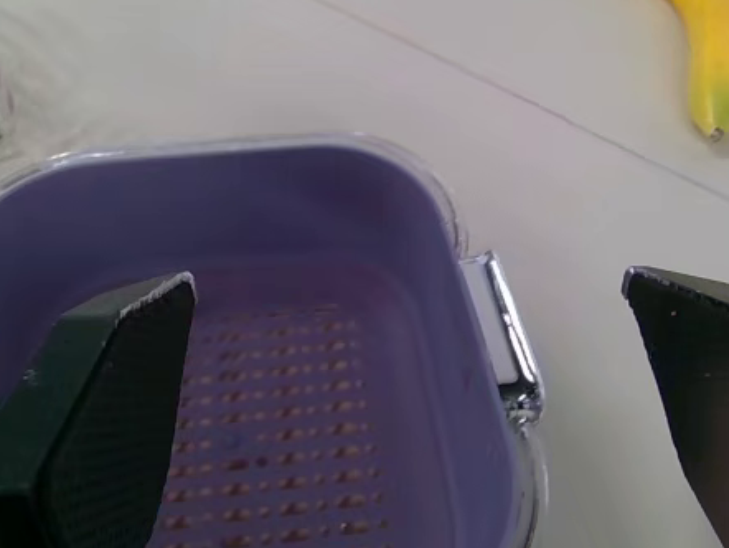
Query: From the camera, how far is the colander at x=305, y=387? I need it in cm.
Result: About 22.5 cm from the camera.
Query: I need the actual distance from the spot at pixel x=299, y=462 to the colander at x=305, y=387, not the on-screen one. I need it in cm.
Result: Best guess: 2.6 cm.
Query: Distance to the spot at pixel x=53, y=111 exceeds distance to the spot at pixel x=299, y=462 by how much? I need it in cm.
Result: About 11.0 cm further away.
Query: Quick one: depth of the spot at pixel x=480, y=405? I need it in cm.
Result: About 16.2 cm.
